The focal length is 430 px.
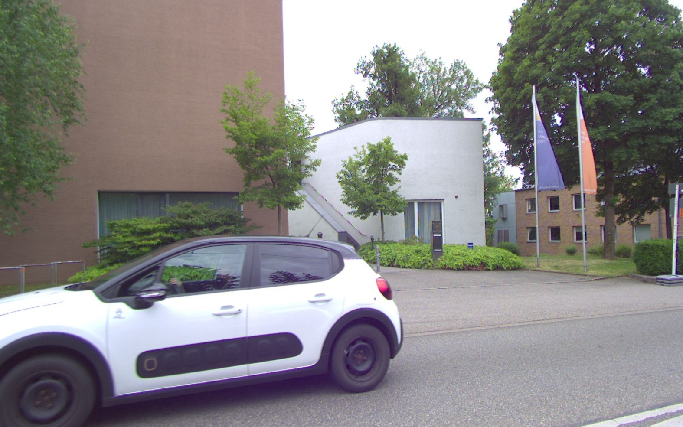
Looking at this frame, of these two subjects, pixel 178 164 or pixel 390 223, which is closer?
pixel 178 164

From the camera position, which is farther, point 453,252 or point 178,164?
point 453,252

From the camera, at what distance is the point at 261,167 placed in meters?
16.1

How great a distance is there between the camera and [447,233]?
75.8 ft

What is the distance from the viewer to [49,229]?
13353 mm

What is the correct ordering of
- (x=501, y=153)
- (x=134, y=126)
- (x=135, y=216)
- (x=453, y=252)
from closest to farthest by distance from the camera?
(x=135, y=216)
(x=134, y=126)
(x=453, y=252)
(x=501, y=153)

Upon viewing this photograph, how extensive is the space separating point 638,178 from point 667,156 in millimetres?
2666

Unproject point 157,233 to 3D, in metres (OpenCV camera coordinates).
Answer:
(-5.30, 0.56, 12.27)

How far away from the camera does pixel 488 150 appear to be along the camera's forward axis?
4455 centimetres

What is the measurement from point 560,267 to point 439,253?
4.78 meters

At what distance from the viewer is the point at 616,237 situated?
3769cm

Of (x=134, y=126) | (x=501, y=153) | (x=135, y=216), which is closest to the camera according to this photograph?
(x=135, y=216)

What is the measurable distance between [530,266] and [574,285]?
165 inches

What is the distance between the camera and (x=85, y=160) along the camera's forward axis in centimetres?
1378

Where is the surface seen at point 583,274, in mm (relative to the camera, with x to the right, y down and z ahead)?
(8526, 2073, 14994)

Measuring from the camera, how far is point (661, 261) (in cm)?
1391

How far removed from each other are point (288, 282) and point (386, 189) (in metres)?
15.9

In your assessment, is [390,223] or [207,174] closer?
[207,174]

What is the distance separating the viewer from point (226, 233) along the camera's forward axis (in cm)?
1284

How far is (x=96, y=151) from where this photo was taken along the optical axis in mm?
13909

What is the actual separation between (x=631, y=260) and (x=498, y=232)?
38.2m

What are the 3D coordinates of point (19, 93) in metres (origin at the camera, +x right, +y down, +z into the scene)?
(-6.60, -2.35, 8.79)

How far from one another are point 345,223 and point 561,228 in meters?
28.7
